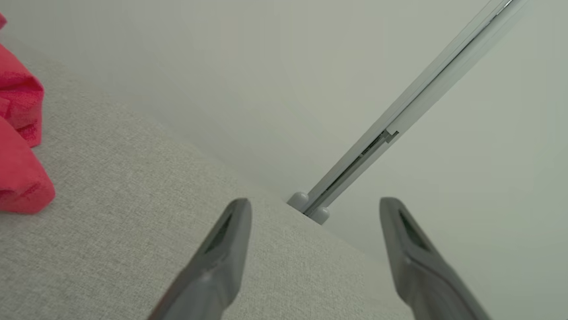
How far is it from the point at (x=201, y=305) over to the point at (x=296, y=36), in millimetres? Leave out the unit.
646

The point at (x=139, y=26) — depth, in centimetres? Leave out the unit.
67.3

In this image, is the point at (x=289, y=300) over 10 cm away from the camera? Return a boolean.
True

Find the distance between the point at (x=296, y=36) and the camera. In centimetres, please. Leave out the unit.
65.5

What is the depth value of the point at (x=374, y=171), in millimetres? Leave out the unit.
766

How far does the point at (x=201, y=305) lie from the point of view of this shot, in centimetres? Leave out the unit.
7.1

